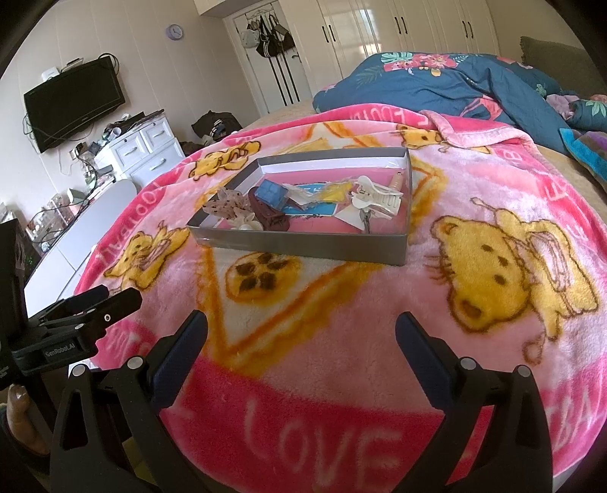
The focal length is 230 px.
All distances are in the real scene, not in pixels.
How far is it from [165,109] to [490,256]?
7.831 feet

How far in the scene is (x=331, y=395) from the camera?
0.467 ft

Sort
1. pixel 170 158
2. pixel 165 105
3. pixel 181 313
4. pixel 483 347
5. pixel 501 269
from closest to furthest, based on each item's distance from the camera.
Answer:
pixel 483 347 < pixel 501 269 < pixel 181 313 < pixel 170 158 < pixel 165 105

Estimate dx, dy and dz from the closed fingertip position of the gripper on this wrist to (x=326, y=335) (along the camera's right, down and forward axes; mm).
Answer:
(19, 34, 52)

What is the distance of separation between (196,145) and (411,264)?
183.8 cm

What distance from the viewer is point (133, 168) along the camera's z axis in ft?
3.64

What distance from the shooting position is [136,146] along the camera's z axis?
43.24 inches

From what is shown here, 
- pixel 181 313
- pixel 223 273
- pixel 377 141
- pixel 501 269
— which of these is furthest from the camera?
pixel 377 141

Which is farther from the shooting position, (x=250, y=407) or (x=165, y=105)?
(x=165, y=105)

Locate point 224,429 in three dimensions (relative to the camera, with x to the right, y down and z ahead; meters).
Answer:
(-0.062, 0.145, 0.138)

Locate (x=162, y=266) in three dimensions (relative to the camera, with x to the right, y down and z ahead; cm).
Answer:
(-22.2, 2.7, 32.5)

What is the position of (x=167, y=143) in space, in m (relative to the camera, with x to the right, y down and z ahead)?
(-0.954, -0.755, 1.333)

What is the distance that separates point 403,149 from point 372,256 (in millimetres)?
228

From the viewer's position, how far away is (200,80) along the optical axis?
75.32 inches

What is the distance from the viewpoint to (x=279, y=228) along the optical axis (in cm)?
30.2

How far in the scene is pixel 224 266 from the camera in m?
0.28

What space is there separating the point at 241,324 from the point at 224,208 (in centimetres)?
19.1

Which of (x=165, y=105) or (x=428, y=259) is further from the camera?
(x=165, y=105)

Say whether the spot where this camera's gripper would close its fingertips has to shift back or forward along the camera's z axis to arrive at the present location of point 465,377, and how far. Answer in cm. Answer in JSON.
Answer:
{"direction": "back", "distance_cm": 7.5}

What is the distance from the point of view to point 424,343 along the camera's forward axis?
0.08 metres

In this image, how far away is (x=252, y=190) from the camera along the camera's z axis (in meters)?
0.36

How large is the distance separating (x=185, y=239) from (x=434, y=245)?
1.247 feet

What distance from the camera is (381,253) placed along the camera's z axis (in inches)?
8.46

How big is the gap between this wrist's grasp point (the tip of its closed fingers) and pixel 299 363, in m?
0.07

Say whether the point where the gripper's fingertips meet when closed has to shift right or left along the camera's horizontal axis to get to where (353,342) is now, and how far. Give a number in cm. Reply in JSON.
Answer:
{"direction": "right", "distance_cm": 3.9}

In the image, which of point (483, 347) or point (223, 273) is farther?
point (223, 273)

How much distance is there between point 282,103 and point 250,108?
47.0 cm
